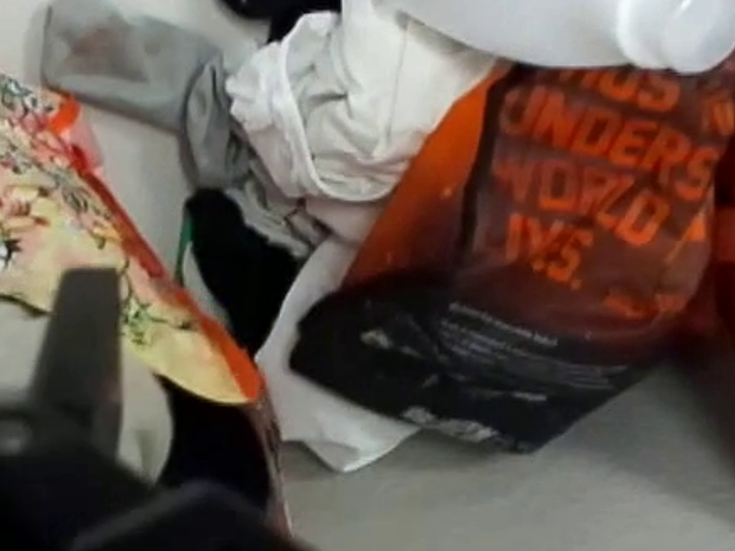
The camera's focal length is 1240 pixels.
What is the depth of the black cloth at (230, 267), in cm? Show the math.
Actual size ≈ 8.2 cm
Endpoints: (189, 230), (279, 311)
Size in the image = √((279 − 189)² + (311 − 230)²) = 121 px
Depth = focal length × actual size ÷ size in the image = 1240 × 8.2 ÷ 121 = 84.0 cm
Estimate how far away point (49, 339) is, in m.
0.138
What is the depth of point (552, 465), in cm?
84.3
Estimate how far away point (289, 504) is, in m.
0.842
